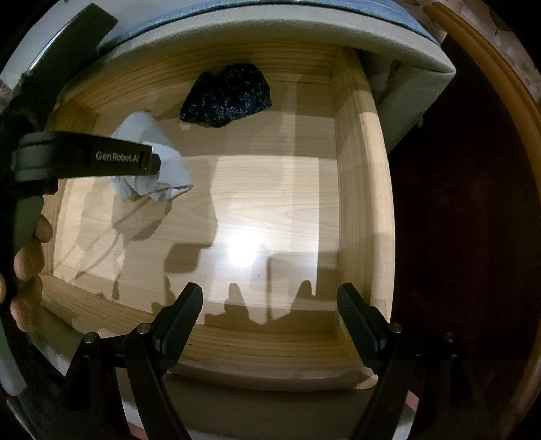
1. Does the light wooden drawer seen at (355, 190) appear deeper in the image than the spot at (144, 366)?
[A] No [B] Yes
[B] Yes
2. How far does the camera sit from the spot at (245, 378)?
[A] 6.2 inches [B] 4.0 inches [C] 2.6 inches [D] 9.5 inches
[B] 4.0 inches
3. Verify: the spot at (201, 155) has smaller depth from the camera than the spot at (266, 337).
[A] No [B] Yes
[A] No
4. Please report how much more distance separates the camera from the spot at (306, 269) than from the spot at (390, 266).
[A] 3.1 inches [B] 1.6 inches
[A] 3.1 inches
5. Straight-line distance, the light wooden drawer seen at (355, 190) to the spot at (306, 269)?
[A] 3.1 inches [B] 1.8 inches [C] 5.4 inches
[A] 3.1 inches
